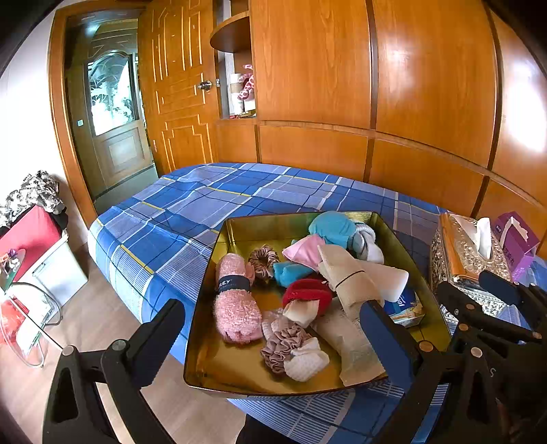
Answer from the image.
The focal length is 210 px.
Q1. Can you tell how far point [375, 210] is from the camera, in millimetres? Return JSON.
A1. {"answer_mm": 447}

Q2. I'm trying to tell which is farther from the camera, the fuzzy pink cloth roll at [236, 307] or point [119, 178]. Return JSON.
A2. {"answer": "point [119, 178]"}

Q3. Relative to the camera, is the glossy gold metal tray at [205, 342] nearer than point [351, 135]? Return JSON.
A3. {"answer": true}

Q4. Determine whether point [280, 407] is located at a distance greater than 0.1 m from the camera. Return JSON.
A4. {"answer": true}

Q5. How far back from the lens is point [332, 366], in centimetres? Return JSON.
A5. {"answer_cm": 19.5}

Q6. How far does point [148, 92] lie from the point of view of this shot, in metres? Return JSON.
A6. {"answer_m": 1.236}

